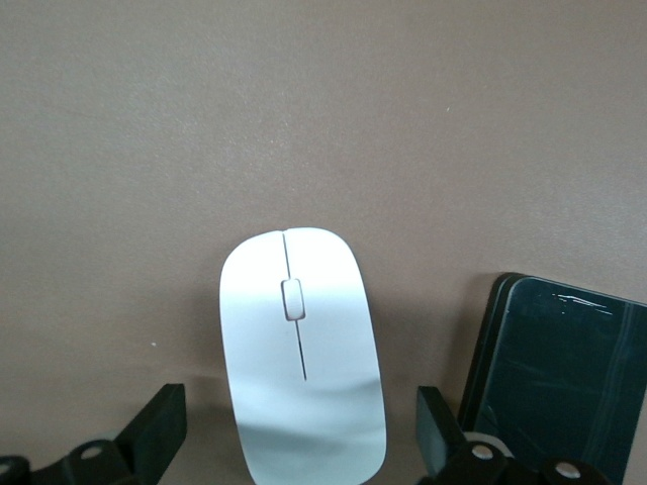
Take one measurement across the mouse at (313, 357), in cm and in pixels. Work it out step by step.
Real size ≈ 5.7 cm
Edge pixels: (226, 370), (375, 349)
Apparent size = √((375 - 226)² + (370 - 349)²) = 150 px
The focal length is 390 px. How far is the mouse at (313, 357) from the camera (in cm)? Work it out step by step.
Distance from the camera = focal length × real size / apparent size = 390 × 5.7 / 150 = 14.8 cm
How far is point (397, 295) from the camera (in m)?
0.176
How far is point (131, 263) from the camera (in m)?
0.165
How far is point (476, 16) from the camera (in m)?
0.173
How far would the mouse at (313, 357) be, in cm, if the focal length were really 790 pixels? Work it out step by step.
Distance from the camera = focal length × real size / apparent size = 790 × 5.7 / 150 = 30.0 cm
